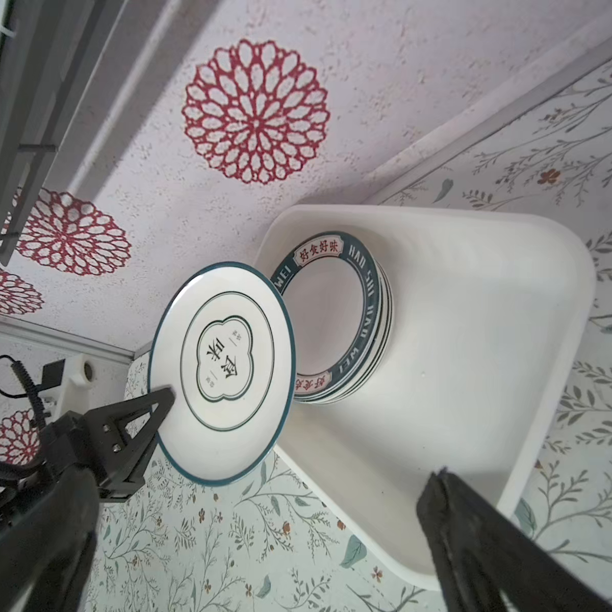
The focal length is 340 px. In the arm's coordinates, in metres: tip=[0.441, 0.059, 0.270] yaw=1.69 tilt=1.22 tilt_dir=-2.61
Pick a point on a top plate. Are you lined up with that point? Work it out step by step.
Top plate: at (224, 336)
Spot straight below the gripper: (534, 521)
Offset right in the image ≈ -0.168 m
Offset up in the image ≈ 0.142 m
Image right, in the arm's axes = (cos(yaw), sin(yaw)) = (cos(1.69), sin(1.69)) = (-0.119, 0.993)
Image up, in the arm's axes = (-sin(yaw), cos(yaw)) = (-0.993, -0.119)
Move = offset right * image right + offset up * image up = -0.168 * (-0.119, 0.993) + 0.142 * (-0.993, -0.119) = (-0.121, -0.184) m
New position = tip + move = (0.441, 0.059) + (-0.121, -0.184) = (0.320, -0.125) m
Distance to move = sqrt((-0.121)^2 + (-0.184)^2) = 0.220 m
Lined up (within 0.02 m)? 0.220 >= 0.02, so no
